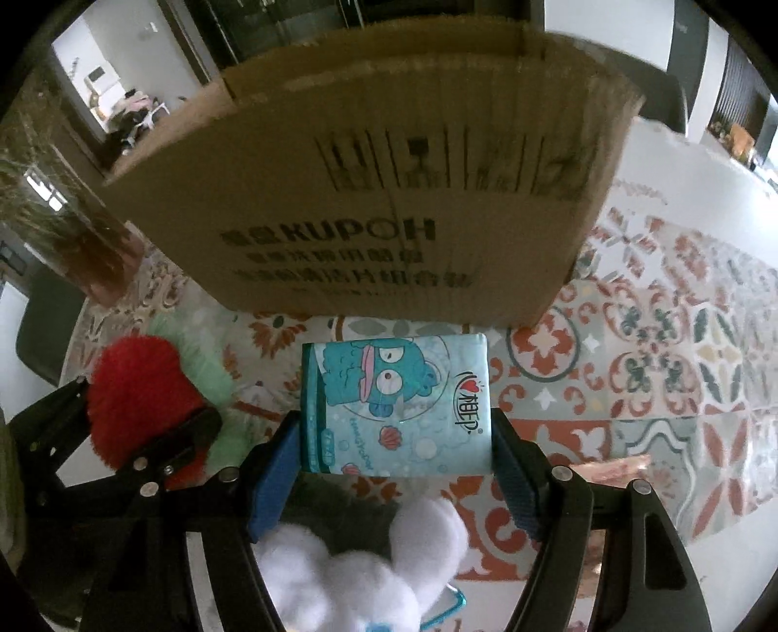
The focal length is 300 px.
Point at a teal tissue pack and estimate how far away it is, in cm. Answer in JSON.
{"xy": [387, 407], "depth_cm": 10.2}
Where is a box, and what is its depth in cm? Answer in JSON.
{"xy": [419, 169], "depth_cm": 8.0}
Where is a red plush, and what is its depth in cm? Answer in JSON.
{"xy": [139, 395], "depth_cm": 8.8}
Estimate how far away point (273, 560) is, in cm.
8.1
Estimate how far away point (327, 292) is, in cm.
16.8
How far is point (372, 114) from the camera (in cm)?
6.4
